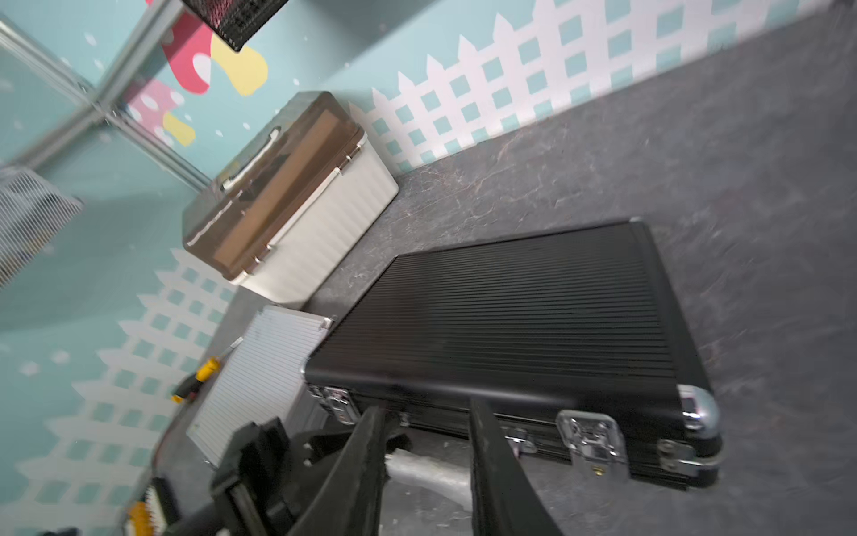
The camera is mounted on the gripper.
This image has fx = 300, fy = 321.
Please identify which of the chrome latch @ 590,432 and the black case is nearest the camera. The chrome latch.
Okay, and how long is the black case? 315mm.
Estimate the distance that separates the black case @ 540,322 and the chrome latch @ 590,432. 81mm.
